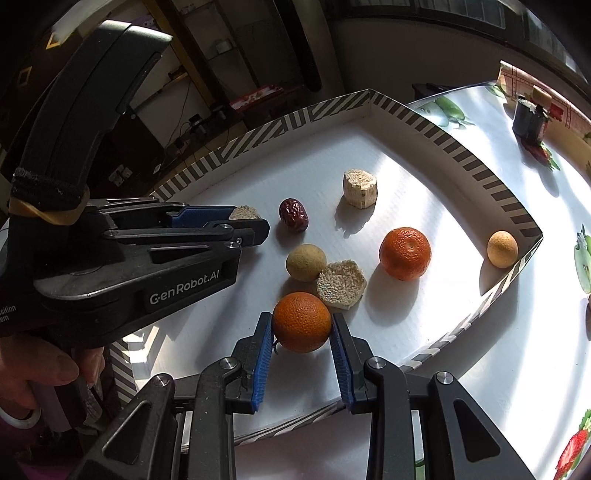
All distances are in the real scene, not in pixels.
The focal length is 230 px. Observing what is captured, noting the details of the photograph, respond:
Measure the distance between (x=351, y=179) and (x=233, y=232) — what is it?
9.5 cm

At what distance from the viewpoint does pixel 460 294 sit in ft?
0.407

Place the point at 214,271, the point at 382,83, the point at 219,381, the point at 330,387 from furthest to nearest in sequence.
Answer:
the point at 382,83, the point at 330,387, the point at 214,271, the point at 219,381

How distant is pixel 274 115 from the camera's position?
1.642 meters

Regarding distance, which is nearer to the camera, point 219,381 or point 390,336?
point 219,381

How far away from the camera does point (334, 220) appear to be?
17.0 centimetres

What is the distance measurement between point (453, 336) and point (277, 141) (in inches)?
8.73

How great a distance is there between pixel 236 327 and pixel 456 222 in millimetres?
185

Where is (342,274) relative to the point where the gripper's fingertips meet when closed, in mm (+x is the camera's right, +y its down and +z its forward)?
(25, -29, 3)

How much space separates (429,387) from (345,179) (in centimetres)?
14.7

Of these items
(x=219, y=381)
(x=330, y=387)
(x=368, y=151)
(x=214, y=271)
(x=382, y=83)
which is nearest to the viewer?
(x=219, y=381)

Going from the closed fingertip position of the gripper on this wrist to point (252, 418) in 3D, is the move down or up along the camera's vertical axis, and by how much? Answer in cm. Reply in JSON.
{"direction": "down", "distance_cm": 6.6}

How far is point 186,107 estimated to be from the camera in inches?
51.64

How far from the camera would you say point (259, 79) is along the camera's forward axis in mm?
1305

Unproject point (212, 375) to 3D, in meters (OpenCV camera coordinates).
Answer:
(-0.029, 0.039, 0.067)

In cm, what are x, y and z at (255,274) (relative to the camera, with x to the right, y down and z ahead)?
(-3.1, 0.9, 16.6)

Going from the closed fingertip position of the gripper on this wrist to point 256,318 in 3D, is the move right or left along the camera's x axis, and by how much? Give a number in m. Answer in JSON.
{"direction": "left", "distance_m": 0.029}

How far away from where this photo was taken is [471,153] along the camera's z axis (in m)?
0.127

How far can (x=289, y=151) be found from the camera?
0.701 ft

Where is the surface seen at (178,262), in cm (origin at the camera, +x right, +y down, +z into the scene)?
(-4.3, 0.0, 7.4)

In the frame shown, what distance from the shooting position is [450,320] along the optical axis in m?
0.119

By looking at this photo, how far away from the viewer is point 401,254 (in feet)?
0.395

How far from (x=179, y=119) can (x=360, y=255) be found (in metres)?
1.912

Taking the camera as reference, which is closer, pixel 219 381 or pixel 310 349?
pixel 219 381

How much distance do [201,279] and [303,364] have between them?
0.084 meters

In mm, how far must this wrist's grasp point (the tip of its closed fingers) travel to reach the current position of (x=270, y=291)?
38

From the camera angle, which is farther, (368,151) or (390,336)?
(368,151)
